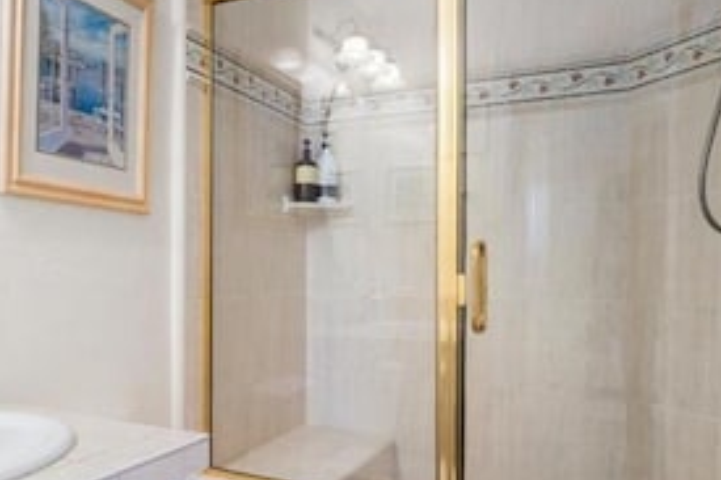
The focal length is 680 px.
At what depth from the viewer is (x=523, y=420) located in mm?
2076

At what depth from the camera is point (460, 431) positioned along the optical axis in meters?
1.95

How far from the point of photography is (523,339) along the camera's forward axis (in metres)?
2.09

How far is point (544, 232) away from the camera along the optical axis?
2102mm

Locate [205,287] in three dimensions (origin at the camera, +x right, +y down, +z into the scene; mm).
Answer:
(-479, 147, 1985)

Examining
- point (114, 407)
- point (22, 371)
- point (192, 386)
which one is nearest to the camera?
point (22, 371)

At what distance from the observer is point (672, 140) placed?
198cm

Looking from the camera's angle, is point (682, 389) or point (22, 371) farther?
point (682, 389)

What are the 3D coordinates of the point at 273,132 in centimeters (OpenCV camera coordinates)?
(-31, -36, 230)

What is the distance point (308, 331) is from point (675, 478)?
1177 mm

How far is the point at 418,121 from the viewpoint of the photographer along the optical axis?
2.12 metres

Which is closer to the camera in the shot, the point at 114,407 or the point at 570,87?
the point at 114,407

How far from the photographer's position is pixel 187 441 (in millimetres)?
934

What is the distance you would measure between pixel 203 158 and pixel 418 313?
0.81 metres

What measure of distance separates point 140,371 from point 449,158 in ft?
3.42

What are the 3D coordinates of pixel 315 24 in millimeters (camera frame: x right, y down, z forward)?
(-167, -702, 2263)

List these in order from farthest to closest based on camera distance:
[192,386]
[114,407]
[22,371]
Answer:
1. [192,386]
2. [114,407]
3. [22,371]

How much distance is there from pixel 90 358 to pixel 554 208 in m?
1.38

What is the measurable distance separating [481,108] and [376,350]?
0.82 m

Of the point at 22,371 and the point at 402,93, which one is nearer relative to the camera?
the point at 22,371

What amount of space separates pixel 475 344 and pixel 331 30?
1118 mm

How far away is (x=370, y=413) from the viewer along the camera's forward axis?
2222 millimetres

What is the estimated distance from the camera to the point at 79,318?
149 cm
